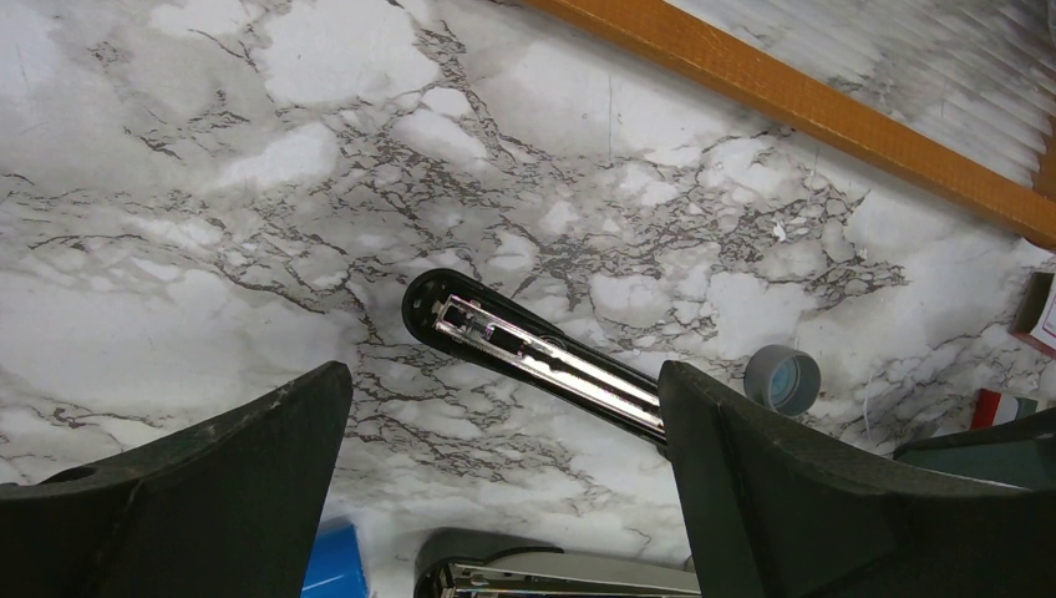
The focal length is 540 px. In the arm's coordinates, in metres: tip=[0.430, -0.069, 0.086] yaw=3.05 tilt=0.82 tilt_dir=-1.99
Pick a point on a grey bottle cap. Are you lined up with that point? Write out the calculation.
Grey bottle cap: pixel (782, 373)
Spot straight below the gripper: (463, 340)
Offset right in the image ≈ 0.151 m
Offset up in the image ≈ -0.024 m
Image right, in the arm's axes = (cos(yaw), sin(yaw)) = (cos(3.05), sin(3.05)) = (-0.996, 0.091)
Image up, in the arm's axes = (-sin(yaw), cos(yaw)) = (-0.091, -0.996)
Move = offset right · image right + offset up · image up = 0.151 · (-0.996, 0.091) + (-0.024) · (-0.091, -0.996) = (-0.148, 0.038) m
Target = tip + move = (0.430, -0.069) + (-0.148, 0.038) = (0.282, -0.031) m
Distance to move = √((-0.148)² + 0.038²) = 0.153 m
Lined up (within 0.02 m)? 0.153 ≥ 0.02, so no
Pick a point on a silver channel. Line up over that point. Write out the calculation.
Silver channel: pixel (639, 408)
Spot straight below the gripper: (463, 340)
Offset right in the image ≈ 0.070 m
Offset up in the image ≈ -0.030 m
Image right, in the arm's axes = (cos(yaw), sin(yaw)) = (cos(3.05), sin(3.05)) = (-0.996, 0.091)
Image up, in the arm's axes = (-sin(yaw), cos(yaw)) = (-0.091, -0.996)
Move = offset right · image right + offset up · image up = 0.070 · (-0.996, 0.091) + (-0.030) · (-0.091, -0.996) = (-0.067, 0.036) m
Target = tip + move = (0.430, -0.069) + (-0.067, 0.036) = (0.363, -0.033) m
Distance to move = √((-0.067)² + 0.036²) = 0.076 m
Lined up to begin with (within 0.02 m)? 0.076 ≥ 0.02, so no
